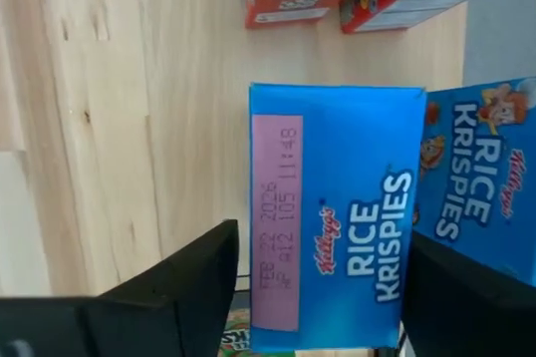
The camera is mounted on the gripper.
To get the tool pointing straight at the blue box located at (335, 134), which way do I go and by how much?
Right by 0.2 cm, up by 4.0 cm

What's the sideways correction so the jaws line up with the red box located at (271, 12)?
Left by 1.5 cm

To center the gripper's aim on the red box located at (271, 12), which vertical direction in the camera picture?
Up

What's the range from the camera to the red box located at (271, 12)?
15.5 cm

